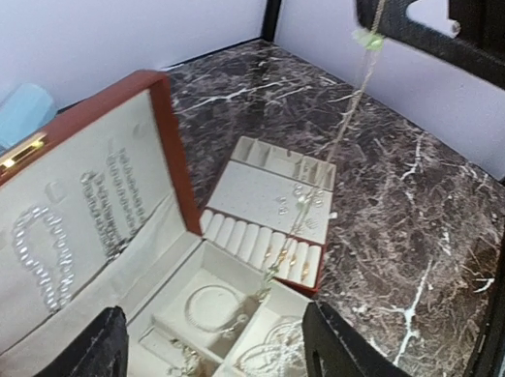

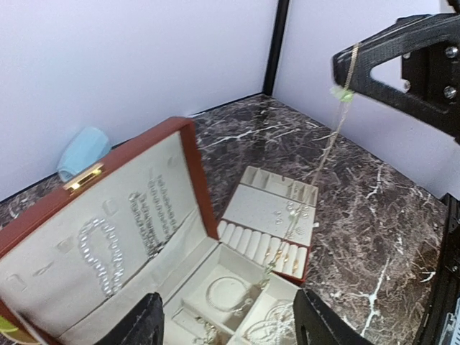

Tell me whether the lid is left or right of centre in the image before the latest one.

left

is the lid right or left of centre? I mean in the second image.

left

